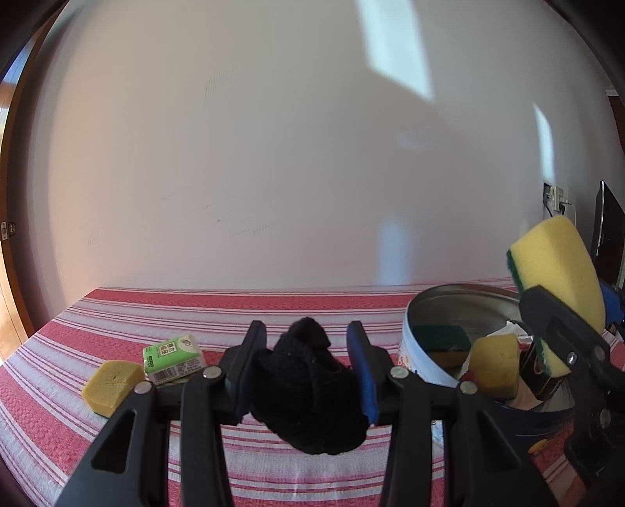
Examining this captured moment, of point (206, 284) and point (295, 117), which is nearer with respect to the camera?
point (295, 117)

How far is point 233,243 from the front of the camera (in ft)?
1.360

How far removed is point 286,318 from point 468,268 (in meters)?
0.435

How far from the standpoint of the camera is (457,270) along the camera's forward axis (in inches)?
18.43

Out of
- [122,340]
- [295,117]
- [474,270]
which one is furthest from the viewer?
[474,270]

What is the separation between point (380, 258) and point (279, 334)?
248 mm

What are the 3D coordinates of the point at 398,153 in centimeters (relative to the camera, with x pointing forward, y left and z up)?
(38.2, -16.9, 20.9)

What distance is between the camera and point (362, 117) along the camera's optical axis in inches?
14.11

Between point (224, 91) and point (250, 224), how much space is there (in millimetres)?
257

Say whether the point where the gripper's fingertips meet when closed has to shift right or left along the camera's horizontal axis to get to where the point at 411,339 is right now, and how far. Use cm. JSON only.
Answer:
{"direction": "right", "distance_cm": 8.8}

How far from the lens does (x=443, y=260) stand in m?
0.456

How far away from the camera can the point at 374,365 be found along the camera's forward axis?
0.077 meters

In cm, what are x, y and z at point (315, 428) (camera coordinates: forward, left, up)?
(7.4, -0.3, -6.0)

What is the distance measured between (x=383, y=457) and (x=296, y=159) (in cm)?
41.4

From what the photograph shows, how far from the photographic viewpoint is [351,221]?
1.369 ft

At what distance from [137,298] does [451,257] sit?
2.146ft

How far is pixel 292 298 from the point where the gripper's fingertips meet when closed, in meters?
0.278

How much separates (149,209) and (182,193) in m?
0.081

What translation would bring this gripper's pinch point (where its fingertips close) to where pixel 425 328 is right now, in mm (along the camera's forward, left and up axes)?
(114, -137, -36)

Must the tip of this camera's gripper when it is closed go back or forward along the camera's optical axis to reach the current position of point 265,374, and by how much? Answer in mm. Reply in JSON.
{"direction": "back", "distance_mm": 51}

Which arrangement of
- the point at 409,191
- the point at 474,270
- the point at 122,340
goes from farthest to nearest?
1. the point at 474,270
2. the point at 409,191
3. the point at 122,340

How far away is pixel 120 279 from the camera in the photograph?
16.38 inches

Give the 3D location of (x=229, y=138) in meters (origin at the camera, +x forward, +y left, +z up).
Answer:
(0.355, 0.131, 0.221)

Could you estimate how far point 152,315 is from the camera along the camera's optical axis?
0.326m

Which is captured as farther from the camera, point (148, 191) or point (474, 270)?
point (474, 270)

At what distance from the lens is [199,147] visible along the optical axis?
0.354 metres

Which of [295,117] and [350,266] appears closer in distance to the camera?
[295,117]
